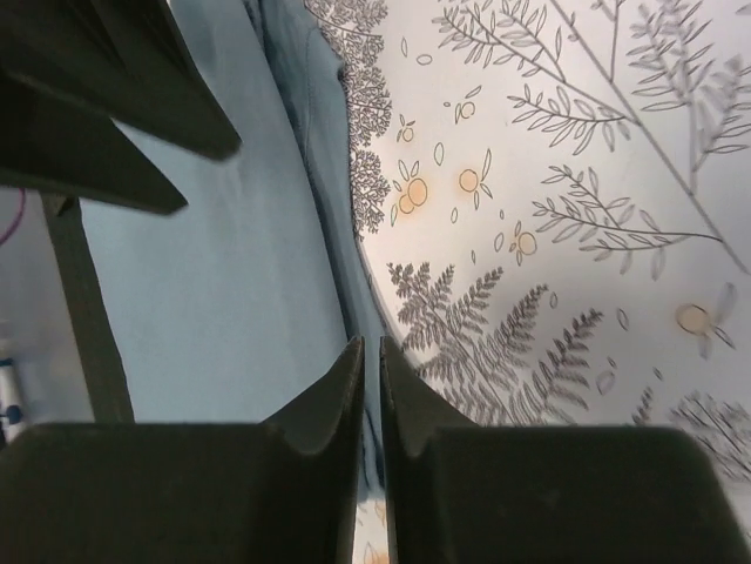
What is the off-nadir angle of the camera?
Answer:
40°
